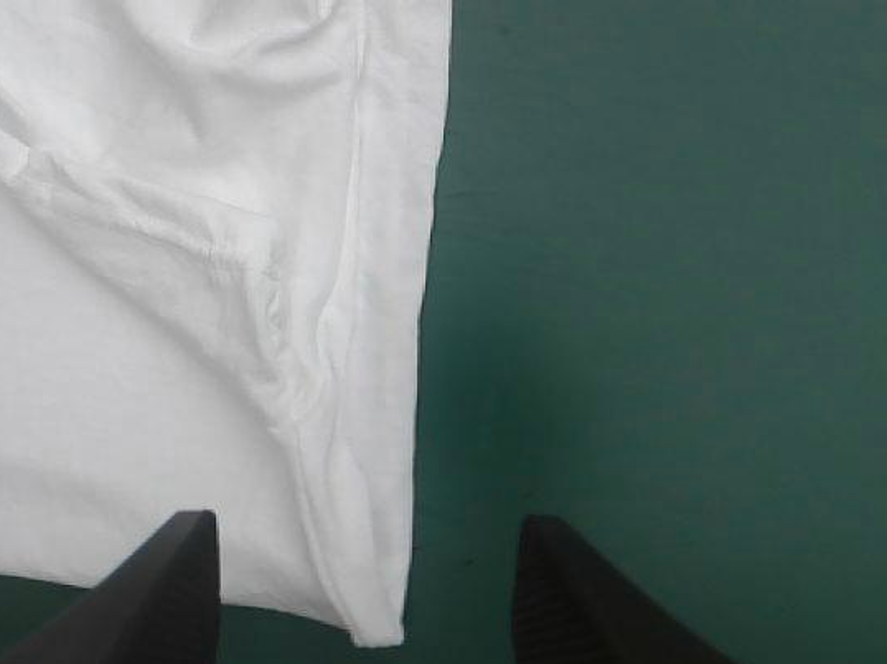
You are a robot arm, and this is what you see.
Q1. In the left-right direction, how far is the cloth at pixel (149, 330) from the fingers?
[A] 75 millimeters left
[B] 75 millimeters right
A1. [A] 75 millimeters left

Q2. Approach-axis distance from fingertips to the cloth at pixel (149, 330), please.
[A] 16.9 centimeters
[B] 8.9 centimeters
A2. [A] 16.9 centimeters

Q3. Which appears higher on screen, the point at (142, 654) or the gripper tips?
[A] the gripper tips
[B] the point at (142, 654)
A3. [A] the gripper tips

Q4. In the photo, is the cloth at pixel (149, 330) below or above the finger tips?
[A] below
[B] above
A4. [B] above

